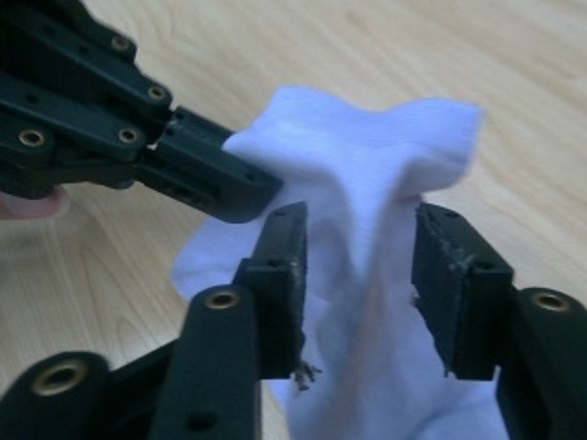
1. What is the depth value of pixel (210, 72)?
around 27.3 cm
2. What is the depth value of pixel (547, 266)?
around 17.7 cm
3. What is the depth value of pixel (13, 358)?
around 19.6 cm
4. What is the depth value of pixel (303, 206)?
around 9.9 cm
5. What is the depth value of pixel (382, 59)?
around 25.6 cm
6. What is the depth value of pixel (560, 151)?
around 20.5 cm
